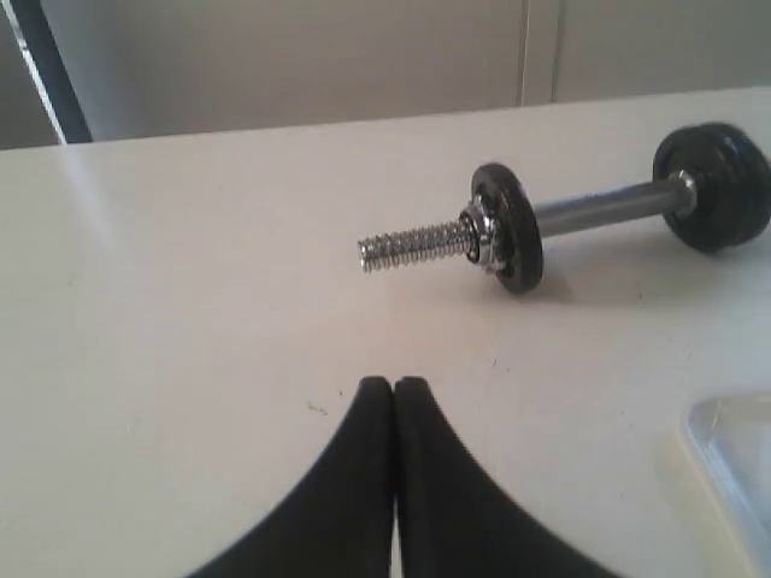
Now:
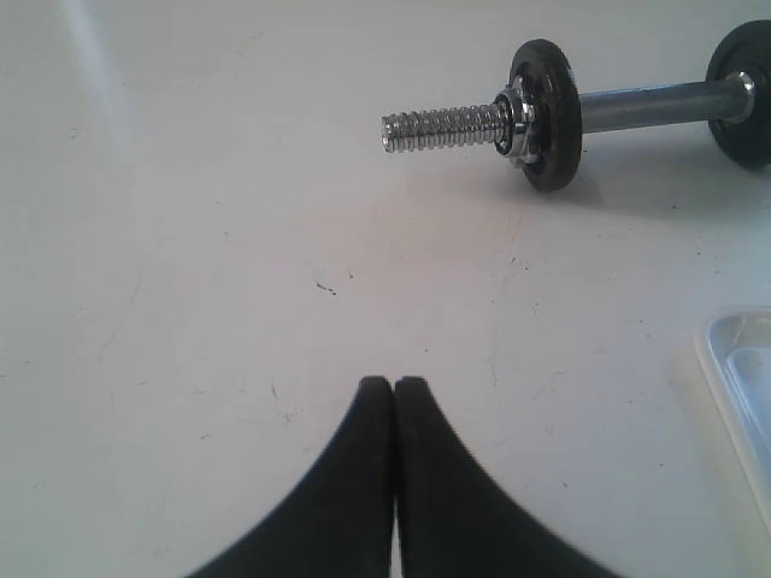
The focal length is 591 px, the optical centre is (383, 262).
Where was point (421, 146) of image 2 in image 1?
[395, 264]
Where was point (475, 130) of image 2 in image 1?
[444, 245]
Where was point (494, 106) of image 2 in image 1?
[459, 222]
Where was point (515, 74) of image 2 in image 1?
[474, 192]
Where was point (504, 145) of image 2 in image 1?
[473, 255]
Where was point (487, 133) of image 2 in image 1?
[455, 246]
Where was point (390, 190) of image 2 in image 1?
[373, 306]
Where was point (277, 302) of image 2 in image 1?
[270, 429]
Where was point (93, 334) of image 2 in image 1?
[92, 479]
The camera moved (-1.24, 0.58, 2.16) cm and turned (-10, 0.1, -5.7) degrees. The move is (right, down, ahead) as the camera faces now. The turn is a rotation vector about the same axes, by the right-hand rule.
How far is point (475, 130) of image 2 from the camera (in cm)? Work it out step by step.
In image 1: (444, 245)
Lens distortion: small
Without the rotation = (444, 245) rotated by (10, -0.1, 5.7) degrees = (451, 147)
Shift in x = 451 - 475 = -24 px
Pixels from centre = 451 - 383 = 68 px
Depth = (focal length * move right - pixels from centre * move ahead) / shift = (591 * (-1.24) - 68 * 2.16) / (-24) = (-732.84 - 146.88) / (-24) = -879.72 / (-24) = 36.7 cm
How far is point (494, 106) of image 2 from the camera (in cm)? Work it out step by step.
In image 1: (459, 222)
Lens distortion: small
Without the rotation = (459, 222) rotated by (10, -0.1, 5.7) degrees = (469, 124)
Shift in x = 469 - 494 = -25 px
Pixels from centre = 469 - 383 = 86 px
Depth = (focal length * move right - pixels from centre * move ahead) / shift = (591 * (-1.24) - 86 * 2.16) / (-25) = (-732.84 - 185.76) / (-25) = -918.6 / (-25) = 36.7 cm
